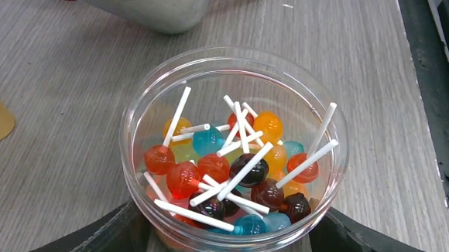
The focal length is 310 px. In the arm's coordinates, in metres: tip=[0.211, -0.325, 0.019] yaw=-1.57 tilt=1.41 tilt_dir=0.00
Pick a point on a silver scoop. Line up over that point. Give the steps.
Silver scoop: at (169, 8)
Where the gripper would land: (230, 205)
Error right in the image ≈ -0.039 m
Error up in the image ≈ 0.119 m
Image right, in the arm's axes = (cos(yaw), sin(yaw)) = (cos(-1.57), sin(-1.57)) = (0.001, -1.000)
Image up, in the arm's axes = (-sin(yaw), cos(yaw)) = (1.000, 0.001)
Move = error right × image right + error up × image up = -0.039 × (0.001, -1.000) + 0.119 × (1.000, 0.001) = (0.119, 0.039) m
Goal = tip + move = (0.211, -0.325) + (0.119, 0.039) = (0.330, -0.286) m
Distance to move = √(0.119² + 0.039²) = 0.125 m
Lined up before the move (within 0.02 m)? 0.125 ≥ 0.02, so no
